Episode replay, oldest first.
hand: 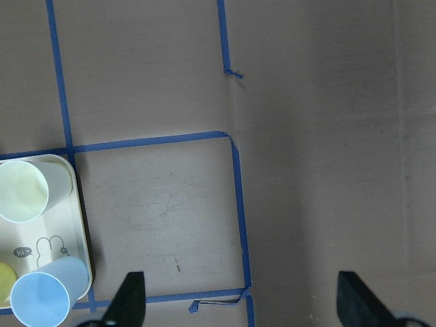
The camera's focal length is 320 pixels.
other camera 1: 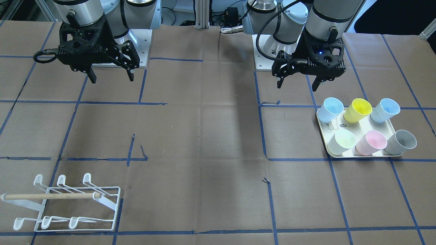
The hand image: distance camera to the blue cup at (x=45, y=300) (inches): 17.7
